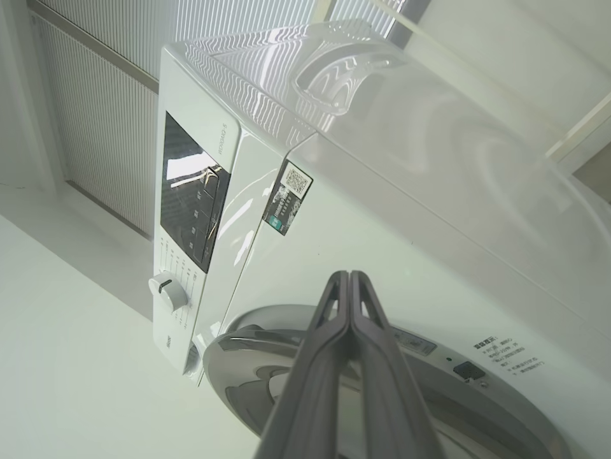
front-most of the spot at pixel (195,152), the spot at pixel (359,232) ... the spot at pixel (359,232)
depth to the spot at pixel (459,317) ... 8 in
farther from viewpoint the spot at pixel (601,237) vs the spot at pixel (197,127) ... the spot at pixel (601,237)
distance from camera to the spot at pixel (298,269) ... 11 in
